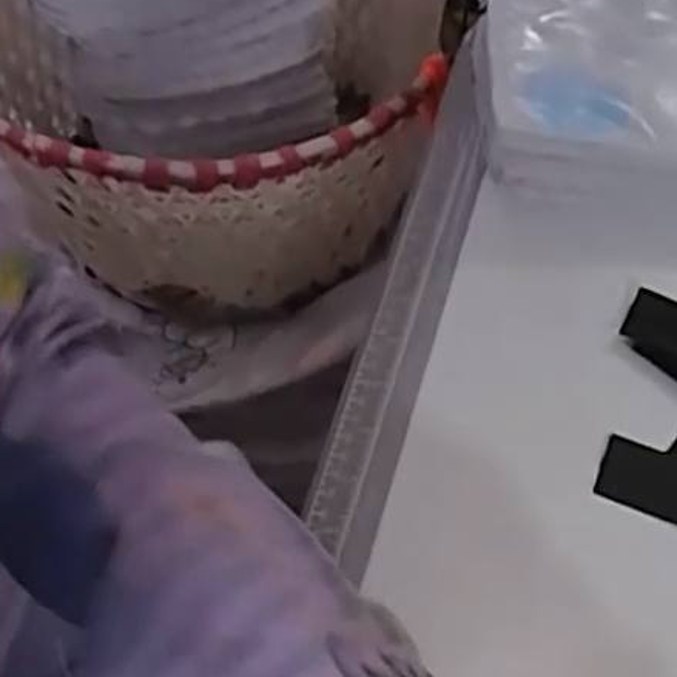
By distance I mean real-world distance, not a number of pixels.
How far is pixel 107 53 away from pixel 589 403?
20.00 inches

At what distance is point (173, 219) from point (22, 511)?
1.152 ft

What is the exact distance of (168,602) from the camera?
286mm

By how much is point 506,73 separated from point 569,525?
0.718 feet

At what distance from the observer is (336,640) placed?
0.264m

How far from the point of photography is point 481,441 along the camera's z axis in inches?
16.85

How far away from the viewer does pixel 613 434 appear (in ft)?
1.414

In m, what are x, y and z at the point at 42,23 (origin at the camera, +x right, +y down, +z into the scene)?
(-0.259, -0.274, 0.842)

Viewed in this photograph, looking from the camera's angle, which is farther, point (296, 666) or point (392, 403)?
point (392, 403)

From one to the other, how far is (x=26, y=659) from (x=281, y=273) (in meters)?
0.347

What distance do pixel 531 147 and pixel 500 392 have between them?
0.392ft

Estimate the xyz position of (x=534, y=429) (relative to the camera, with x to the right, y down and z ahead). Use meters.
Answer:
(0.087, 0.041, 0.432)

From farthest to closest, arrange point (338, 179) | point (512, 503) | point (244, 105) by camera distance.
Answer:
point (244, 105) > point (338, 179) > point (512, 503)

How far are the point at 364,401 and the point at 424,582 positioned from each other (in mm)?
95

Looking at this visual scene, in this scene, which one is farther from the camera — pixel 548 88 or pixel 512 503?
pixel 548 88

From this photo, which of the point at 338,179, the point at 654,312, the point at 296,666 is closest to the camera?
the point at 296,666

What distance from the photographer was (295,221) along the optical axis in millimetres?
689

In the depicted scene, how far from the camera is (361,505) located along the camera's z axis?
0.413 meters

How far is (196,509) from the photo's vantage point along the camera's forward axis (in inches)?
11.63

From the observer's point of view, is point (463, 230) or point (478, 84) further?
point (478, 84)

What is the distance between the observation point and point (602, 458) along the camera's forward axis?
16.75 inches

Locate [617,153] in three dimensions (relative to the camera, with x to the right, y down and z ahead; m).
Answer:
(0.132, -0.088, 0.466)

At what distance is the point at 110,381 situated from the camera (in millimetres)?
349
